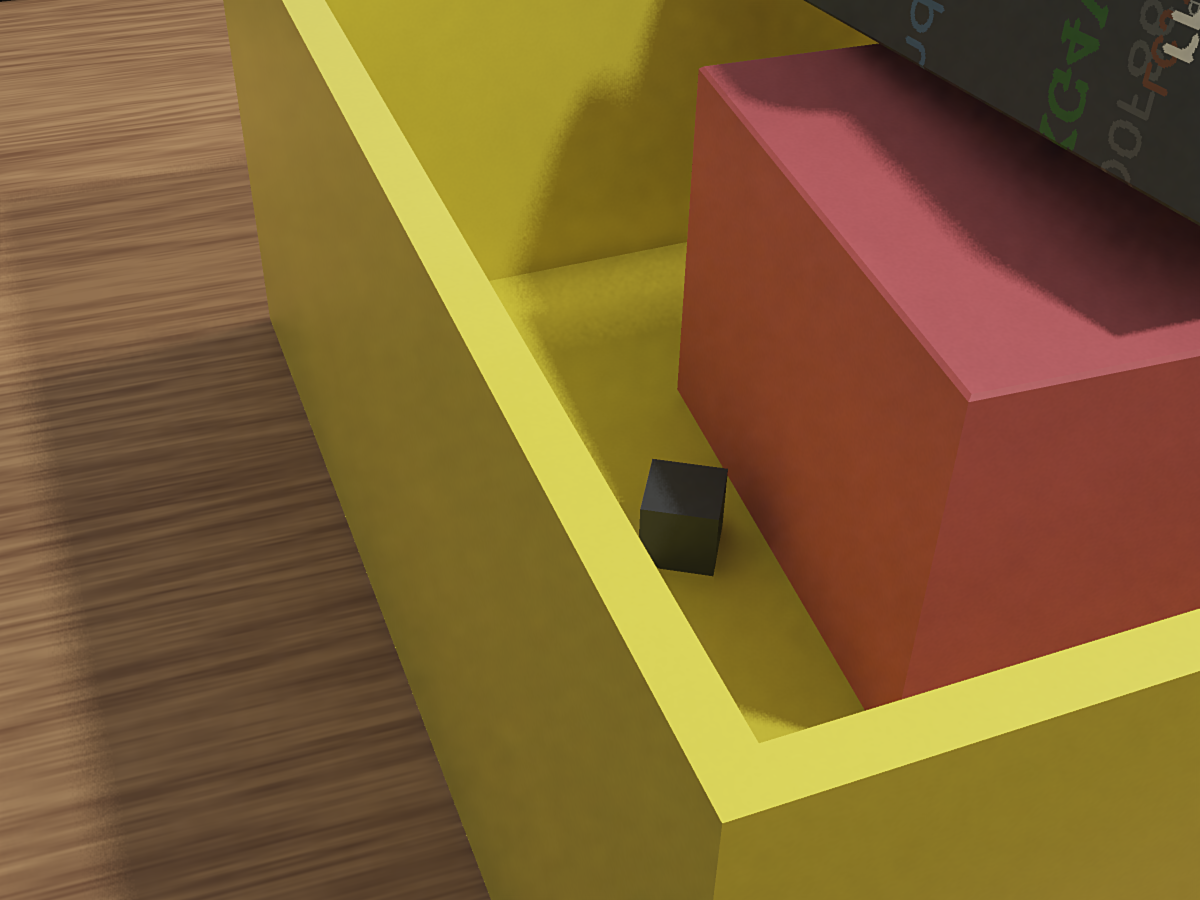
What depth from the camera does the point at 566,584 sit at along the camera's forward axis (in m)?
0.17

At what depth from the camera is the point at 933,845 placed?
150 millimetres

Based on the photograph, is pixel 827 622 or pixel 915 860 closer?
pixel 915 860

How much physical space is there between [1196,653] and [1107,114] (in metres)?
0.12

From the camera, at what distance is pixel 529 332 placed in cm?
38.7

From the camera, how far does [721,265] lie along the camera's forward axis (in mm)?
324

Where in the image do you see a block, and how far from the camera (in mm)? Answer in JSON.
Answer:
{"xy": [683, 516], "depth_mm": 312}

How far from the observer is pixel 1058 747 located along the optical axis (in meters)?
0.15

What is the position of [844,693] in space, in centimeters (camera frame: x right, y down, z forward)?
(4.8, 4.8, 29.8)

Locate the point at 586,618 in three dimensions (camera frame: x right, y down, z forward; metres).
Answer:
(-0.001, 0.018, 0.162)

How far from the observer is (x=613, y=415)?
36.2 cm

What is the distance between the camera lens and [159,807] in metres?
0.28

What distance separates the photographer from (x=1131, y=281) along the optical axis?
256 mm

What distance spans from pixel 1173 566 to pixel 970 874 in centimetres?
13.8

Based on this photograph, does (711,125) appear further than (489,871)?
Yes

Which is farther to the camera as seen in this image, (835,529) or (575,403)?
(575,403)
